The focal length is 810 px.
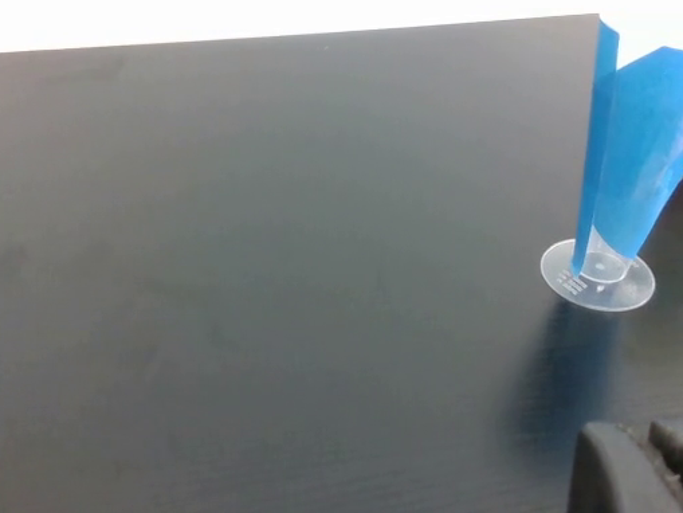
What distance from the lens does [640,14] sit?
0.312 metres

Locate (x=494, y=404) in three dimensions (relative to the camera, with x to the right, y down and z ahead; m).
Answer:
(0.060, 0.058, 0.319)

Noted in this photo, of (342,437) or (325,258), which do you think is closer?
(342,437)

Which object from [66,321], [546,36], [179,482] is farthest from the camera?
[546,36]

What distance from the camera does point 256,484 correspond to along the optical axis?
28.4 cm

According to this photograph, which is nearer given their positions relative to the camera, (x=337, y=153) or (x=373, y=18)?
(x=337, y=153)

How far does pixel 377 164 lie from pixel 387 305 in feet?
0.399

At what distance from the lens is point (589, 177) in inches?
13.56

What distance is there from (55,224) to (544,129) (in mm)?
289

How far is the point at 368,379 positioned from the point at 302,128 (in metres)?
0.210

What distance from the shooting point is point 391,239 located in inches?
15.89

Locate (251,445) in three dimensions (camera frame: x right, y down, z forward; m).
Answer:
(-0.033, 0.069, 0.297)

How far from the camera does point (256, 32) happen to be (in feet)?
2.018

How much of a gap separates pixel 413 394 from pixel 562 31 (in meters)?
0.404

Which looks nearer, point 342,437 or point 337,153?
point 342,437

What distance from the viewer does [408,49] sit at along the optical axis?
23.24 inches

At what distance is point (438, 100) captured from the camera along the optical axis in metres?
0.528

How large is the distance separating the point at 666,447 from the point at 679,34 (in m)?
0.236

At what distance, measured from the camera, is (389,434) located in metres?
0.304

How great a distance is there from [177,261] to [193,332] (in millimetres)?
51

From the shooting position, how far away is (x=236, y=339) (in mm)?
342

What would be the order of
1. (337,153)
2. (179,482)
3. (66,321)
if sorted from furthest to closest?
(337,153) → (66,321) → (179,482)

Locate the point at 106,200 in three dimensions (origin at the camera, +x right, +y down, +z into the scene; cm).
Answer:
(-12.1, -2.9, 41.9)
